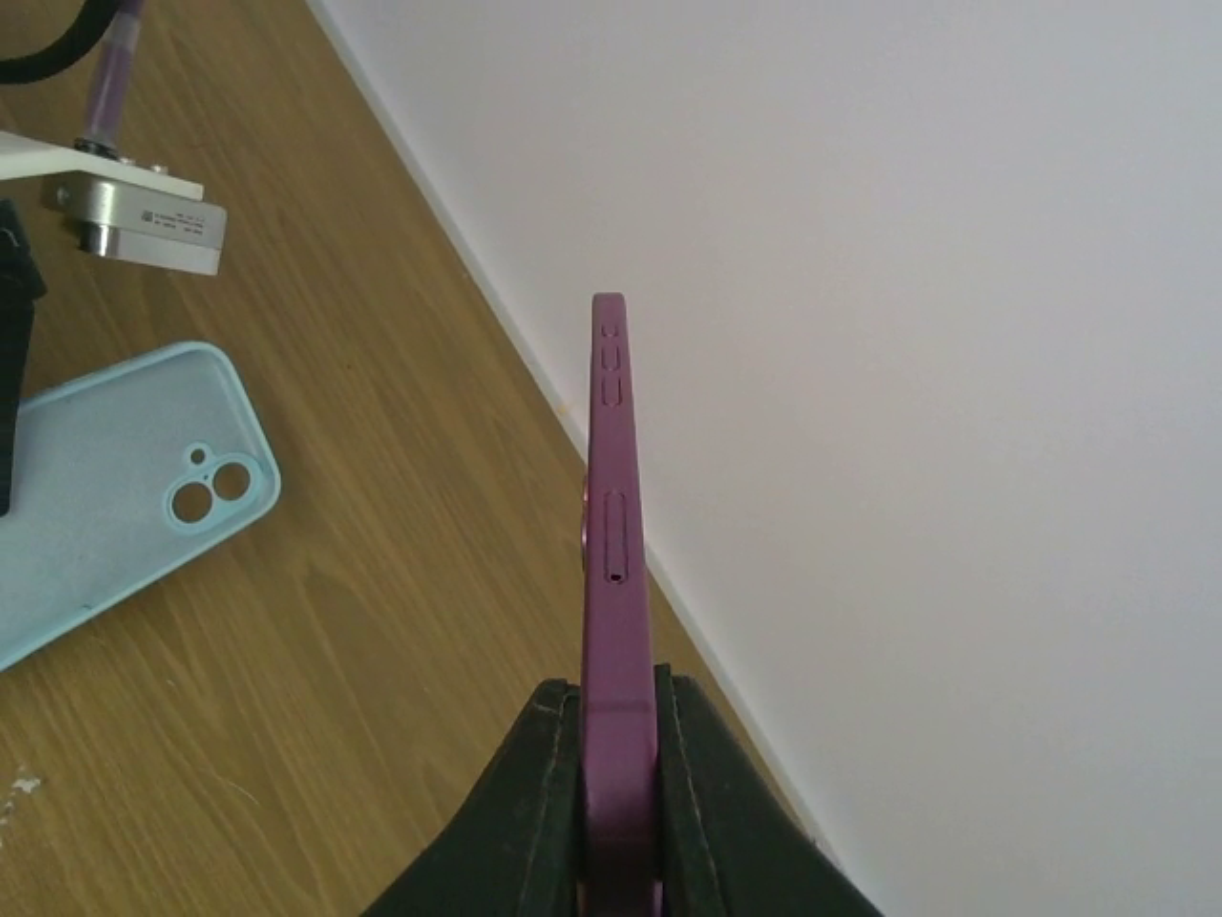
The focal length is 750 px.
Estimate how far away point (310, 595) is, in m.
0.352
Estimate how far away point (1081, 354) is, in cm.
38.2
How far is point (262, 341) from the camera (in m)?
0.394
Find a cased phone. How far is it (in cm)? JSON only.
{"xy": [142, 459], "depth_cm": 27.9}
